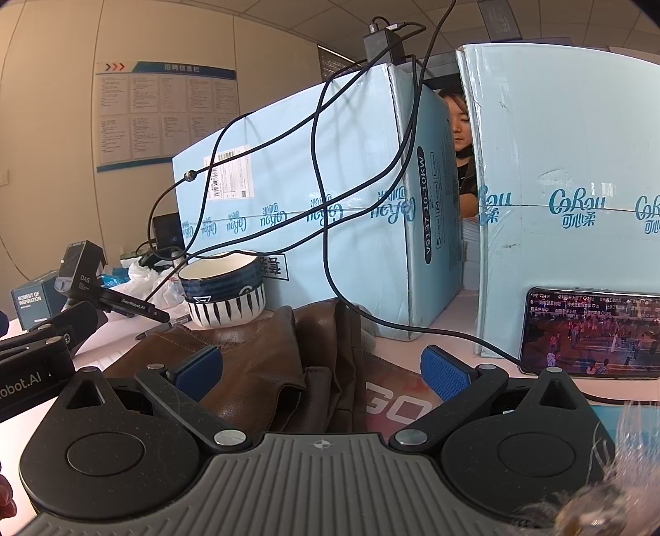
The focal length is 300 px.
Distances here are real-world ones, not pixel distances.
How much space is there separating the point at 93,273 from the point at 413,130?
411mm

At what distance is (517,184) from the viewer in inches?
7.52

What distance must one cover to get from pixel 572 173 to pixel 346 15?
3022 millimetres

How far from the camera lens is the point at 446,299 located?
0.353 meters

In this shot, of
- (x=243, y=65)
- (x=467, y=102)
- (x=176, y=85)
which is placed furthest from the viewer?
(x=243, y=65)

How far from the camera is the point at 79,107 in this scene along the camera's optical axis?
3.905ft

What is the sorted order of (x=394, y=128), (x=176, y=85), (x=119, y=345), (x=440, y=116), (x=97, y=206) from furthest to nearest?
(x=176, y=85)
(x=97, y=206)
(x=119, y=345)
(x=440, y=116)
(x=394, y=128)

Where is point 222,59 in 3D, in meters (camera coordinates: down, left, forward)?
(-1.673, 0.749, 1.891)

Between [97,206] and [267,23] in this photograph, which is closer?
[97,206]

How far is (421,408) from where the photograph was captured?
0.647ft

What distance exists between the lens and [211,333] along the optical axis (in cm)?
30.4

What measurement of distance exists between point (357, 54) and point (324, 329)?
12.834 feet

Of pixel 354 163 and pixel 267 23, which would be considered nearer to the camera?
pixel 354 163

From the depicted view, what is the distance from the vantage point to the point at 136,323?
432 millimetres

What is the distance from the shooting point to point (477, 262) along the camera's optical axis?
0.395m

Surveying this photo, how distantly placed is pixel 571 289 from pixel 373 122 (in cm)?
22.2

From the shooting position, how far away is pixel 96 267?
0.335 metres

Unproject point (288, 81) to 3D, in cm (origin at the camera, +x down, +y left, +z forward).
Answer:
(-177.9, 28.6, 244.0)

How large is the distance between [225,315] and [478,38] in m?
3.789

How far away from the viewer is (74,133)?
1211 mm

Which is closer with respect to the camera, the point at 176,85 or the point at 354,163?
the point at 354,163

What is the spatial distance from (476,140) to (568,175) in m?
0.079

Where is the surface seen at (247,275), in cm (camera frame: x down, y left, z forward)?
(0.2, 8.6, 36.4)
